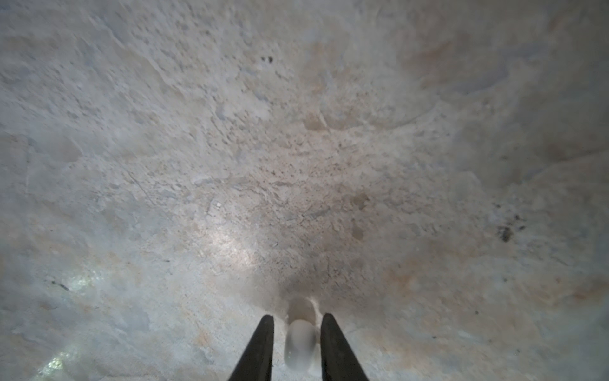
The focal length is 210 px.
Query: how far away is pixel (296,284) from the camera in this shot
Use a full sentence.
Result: Seen from the camera, pixel (296,284) lies at a depth of 100 mm.
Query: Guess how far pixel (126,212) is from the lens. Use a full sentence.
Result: Seen from the camera, pixel (126,212) lies at a depth of 98 mm.
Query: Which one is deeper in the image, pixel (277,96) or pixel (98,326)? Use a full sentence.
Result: Comparing how far pixel (98,326) and pixel (277,96) are from the camera, the farther is pixel (98,326).
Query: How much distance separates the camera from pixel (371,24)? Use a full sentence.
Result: Pixel (371,24) sits 74 mm from the camera.
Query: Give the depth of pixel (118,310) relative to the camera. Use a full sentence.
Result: Relative to the camera, pixel (118,310) sits at a depth of 112 mm.
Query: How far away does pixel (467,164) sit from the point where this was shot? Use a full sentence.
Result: Along the camera's viewing axis, pixel (467,164) is 83 mm out.
